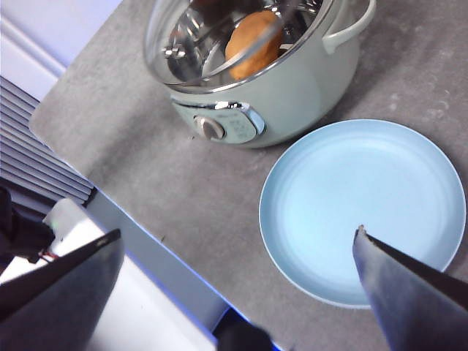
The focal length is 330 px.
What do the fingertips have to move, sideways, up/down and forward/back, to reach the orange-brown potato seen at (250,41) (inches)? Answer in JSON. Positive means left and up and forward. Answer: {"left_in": -0.5, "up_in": 3.1, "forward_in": 12.1}
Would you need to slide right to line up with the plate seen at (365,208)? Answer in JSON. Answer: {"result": true}
